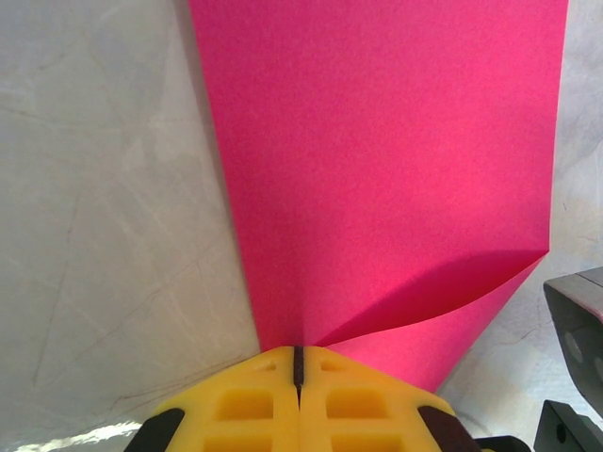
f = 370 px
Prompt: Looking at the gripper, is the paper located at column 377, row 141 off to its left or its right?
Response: Right.

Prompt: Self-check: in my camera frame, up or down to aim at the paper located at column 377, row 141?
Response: Up.

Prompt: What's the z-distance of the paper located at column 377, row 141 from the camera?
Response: 8.1 cm.

